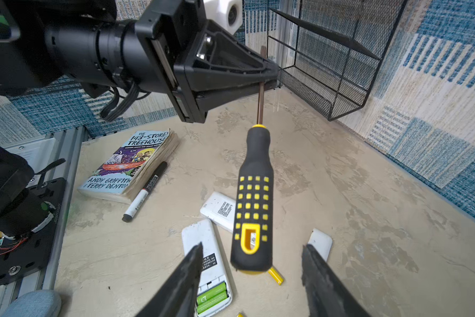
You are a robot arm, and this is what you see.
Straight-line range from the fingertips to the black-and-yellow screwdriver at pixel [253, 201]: 27 millimeters.
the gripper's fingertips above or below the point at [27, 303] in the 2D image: Above.
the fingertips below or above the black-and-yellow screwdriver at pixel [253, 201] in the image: Below.
